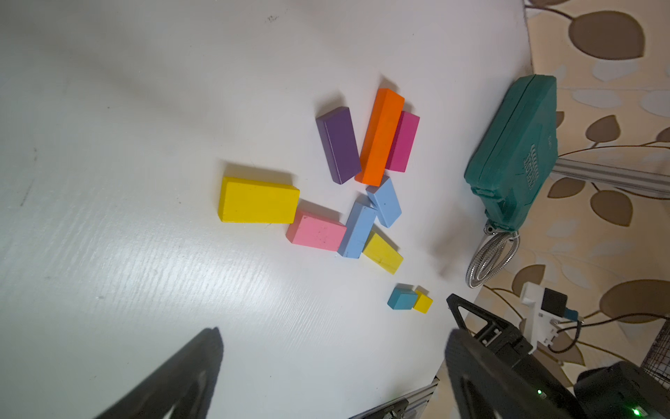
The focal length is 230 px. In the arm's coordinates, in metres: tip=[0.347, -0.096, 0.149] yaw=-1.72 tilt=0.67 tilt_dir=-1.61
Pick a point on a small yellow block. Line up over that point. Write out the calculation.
Small yellow block: pixel (252, 201)
Going straight down, the gripper lands at: (234, 221)
Gap right in the image ≈ 0.012 m
Gap up in the image ≈ 0.018 m
Image right, in the arm's axes = (cos(yaw), sin(yaw)) = (cos(-1.72), sin(-1.72)) = (-0.149, -0.989)
Image up, in the arm's axes = (-sin(yaw), cos(yaw)) = (0.989, -0.149)
Move = gap right × image right + gap up × image up = 0.012 × (-0.149, -0.989) + 0.018 × (0.989, -0.149) = (0.016, -0.015) m
Goal = tip + move = (0.347, -0.096) + (0.016, -0.015) = (0.363, -0.111) m
Length of the move = √(0.016² + (-0.015)²) = 0.022 m
Lined up before the move (within 0.02 m)? 0.022 ≥ 0.02, so no
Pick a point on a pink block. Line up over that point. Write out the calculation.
Pink block: pixel (406, 133)
Going straight down, the gripper lands at: (234, 221)
Gap right in the image ≈ 0.184 m
Gap up in the image ≈ 0.055 m
Image right, in the arm's axes = (cos(yaw), sin(yaw)) = (cos(-1.72), sin(-1.72)) = (-0.149, -0.989)
Image up, in the arm's axes = (-sin(yaw), cos(yaw)) = (0.989, -0.149)
Move = gap right × image right + gap up × image up = 0.184 × (-0.149, -0.989) + 0.055 × (0.989, -0.149) = (0.027, -0.190) m
Goal = tip + move = (0.347, -0.096) + (0.027, -0.190) = (0.374, -0.286) m
Length of the move = √(0.027² + (-0.190)²) = 0.192 m
Lined up before the move (within 0.02 m)? 0.192 ≥ 0.02, so no
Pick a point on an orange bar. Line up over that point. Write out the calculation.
Orange bar: pixel (389, 102)
Going straight down, the gripper lands at: (234, 221)
Gap right in the image ≈ 0.155 m
Gap up in the image ≈ 0.084 m
Image right, in the arm's axes = (cos(yaw), sin(yaw)) = (cos(-1.72), sin(-1.72)) = (-0.149, -0.989)
Image up, in the arm's axes = (-sin(yaw), cos(yaw)) = (0.989, -0.149)
Move = gap right × image right + gap up × image up = 0.155 × (-0.149, -0.989) + 0.084 × (0.989, -0.149) = (0.060, -0.166) m
Goal = tip + move = (0.347, -0.096) + (0.060, -0.166) = (0.407, -0.262) m
Length of the move = √(0.060² + (-0.166)²) = 0.177 m
Lined up before the move (within 0.02 m)? 0.177 ≥ 0.02, so no
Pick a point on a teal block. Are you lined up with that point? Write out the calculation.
Teal block: pixel (403, 297)
Going straight down, the gripper lands at: (234, 221)
Gap right in the image ≈ 0.230 m
Gap up in the image ≈ -0.190 m
Image right, in the arm's axes = (cos(yaw), sin(yaw)) = (cos(-1.72), sin(-1.72)) = (-0.149, -0.989)
Image up, in the arm's axes = (-sin(yaw), cos(yaw)) = (0.989, -0.149)
Move = gap right × image right + gap up × image up = 0.230 × (-0.149, -0.989) + (-0.190) × (0.989, -0.149) = (-0.222, -0.199) m
Goal = tip + move = (0.347, -0.096) + (-0.222, -0.199) = (0.125, -0.295) m
Length of the move = √((-0.222)² + (-0.199)²) = 0.298 m
Lined up (within 0.02 m)? 0.298 ≥ 0.02, so no
